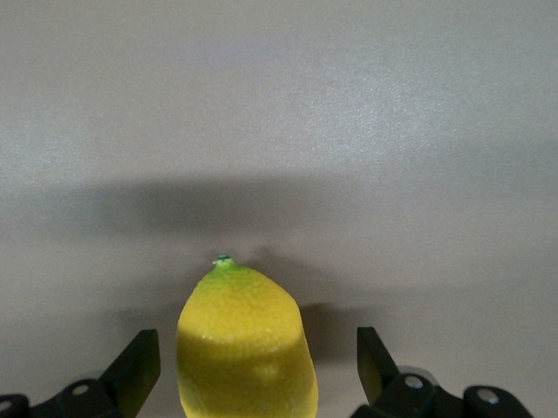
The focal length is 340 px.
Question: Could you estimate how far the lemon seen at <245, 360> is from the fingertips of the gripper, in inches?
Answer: 1.5

